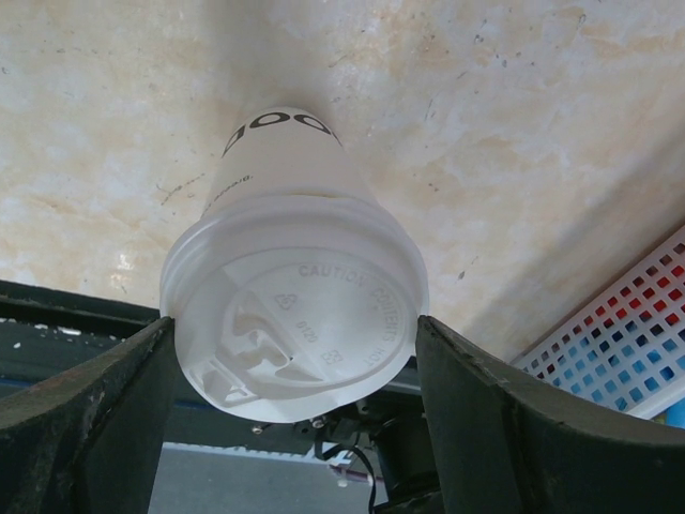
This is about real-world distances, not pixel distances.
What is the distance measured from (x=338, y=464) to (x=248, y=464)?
0.089 m

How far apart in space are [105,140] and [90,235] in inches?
2.47

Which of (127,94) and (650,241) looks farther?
(650,241)

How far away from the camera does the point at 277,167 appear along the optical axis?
0.497 feet

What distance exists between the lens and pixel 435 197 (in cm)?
28.6

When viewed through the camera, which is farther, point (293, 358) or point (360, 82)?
point (360, 82)

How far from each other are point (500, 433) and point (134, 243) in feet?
0.803

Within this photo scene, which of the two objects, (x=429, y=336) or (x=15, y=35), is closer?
(x=429, y=336)

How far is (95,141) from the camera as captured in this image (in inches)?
9.08

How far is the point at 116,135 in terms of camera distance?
23.0cm

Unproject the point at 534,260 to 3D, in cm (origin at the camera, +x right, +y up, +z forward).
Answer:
(13.4, -0.3, 33.2)

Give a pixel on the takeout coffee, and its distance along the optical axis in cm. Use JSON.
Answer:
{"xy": [291, 311], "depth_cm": 12.9}

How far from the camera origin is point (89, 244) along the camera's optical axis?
0.267 meters

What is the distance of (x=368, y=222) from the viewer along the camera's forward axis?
130 mm

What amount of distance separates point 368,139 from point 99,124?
14.0cm

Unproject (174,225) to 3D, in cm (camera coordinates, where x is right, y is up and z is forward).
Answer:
(-9.9, 1.9, 26.8)

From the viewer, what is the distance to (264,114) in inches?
9.01

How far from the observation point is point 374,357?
0.464 feet
